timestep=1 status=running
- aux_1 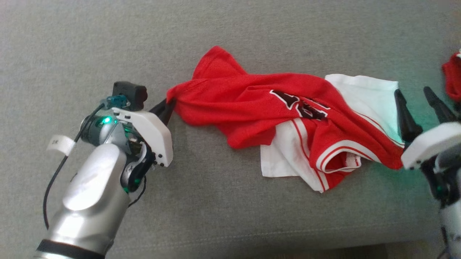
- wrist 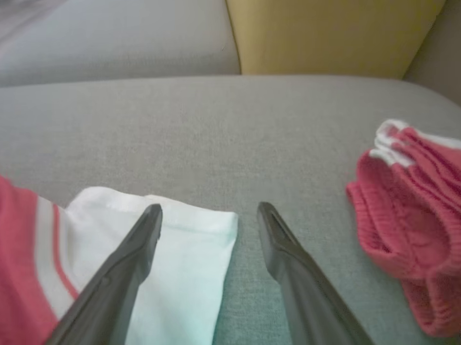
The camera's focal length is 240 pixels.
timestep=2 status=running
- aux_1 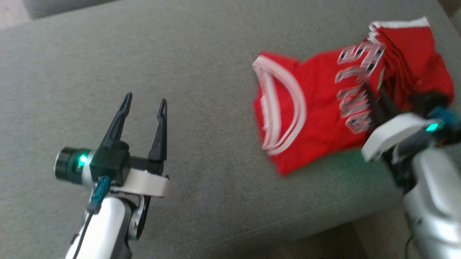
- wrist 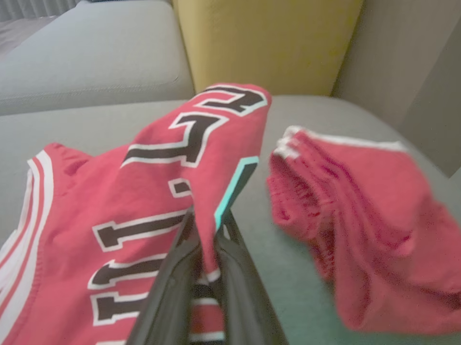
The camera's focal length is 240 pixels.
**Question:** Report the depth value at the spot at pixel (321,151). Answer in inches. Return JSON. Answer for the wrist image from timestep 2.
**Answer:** {"estimate_in": 7.5}

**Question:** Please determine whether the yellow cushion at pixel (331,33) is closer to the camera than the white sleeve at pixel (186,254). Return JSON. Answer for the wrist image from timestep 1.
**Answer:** {"estimate": false}

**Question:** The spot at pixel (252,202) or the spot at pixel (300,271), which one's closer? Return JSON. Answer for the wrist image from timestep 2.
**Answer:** {"estimate": "spot at pixel (300,271)"}

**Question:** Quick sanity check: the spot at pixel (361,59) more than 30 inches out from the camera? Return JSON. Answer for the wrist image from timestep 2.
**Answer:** {"estimate": false}

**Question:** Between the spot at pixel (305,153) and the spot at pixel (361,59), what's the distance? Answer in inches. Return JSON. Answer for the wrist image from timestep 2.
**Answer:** {"estimate_in": 16.7}

